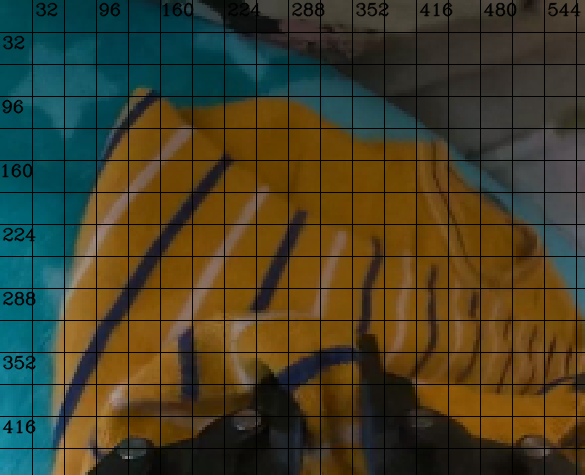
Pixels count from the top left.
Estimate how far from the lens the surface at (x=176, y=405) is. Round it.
10 centimetres.
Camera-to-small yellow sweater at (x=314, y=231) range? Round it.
16 centimetres.
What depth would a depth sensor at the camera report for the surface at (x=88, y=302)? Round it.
12 centimetres.
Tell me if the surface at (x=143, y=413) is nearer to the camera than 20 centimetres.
Yes.
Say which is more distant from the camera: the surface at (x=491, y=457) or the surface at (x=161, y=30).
The surface at (x=161, y=30).
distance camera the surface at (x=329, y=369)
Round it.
10 centimetres.
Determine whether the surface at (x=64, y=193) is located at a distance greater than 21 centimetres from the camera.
No.
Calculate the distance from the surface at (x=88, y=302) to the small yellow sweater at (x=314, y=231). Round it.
10 centimetres.
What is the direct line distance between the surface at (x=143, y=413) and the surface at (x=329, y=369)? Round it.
6 centimetres.
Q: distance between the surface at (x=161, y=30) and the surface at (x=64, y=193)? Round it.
10 centimetres.
